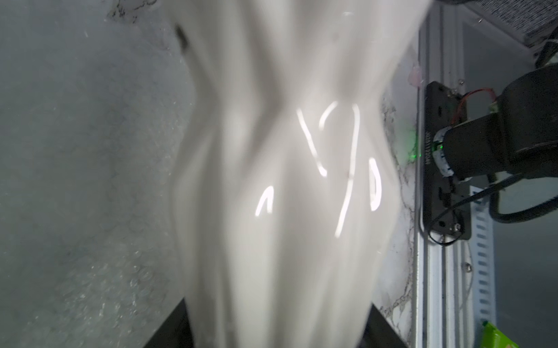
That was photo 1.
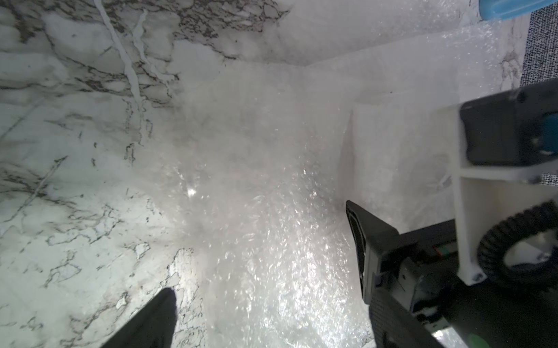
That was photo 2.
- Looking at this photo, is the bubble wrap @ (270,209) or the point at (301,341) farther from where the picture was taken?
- The point at (301,341), by depth.
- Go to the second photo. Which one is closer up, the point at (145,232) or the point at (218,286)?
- Pretty sure it's the point at (145,232).
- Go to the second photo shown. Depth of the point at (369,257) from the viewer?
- 156 millimetres from the camera.
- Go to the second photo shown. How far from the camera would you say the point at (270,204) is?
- 192 millimetres or so.
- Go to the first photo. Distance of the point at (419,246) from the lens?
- Estimated at 276 millimetres.
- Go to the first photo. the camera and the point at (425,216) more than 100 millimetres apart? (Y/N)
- Y
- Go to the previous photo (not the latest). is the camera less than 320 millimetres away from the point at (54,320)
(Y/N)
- Y
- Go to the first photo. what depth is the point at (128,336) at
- 160 millimetres, roughly.
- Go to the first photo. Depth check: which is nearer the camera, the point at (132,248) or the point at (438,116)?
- Closer: the point at (132,248)
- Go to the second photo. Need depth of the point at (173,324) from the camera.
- It's 93 millimetres away.
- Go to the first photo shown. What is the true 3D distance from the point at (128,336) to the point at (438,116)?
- 392 millimetres
